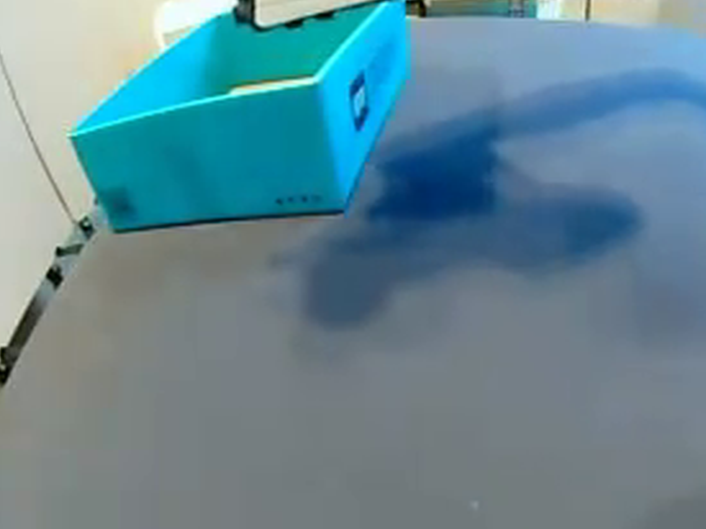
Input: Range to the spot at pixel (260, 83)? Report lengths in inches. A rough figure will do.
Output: 34 in.
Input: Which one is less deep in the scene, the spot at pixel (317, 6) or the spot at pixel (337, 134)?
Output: The spot at pixel (317, 6).
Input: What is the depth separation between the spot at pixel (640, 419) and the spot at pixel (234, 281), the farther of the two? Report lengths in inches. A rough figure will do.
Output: 7 in.
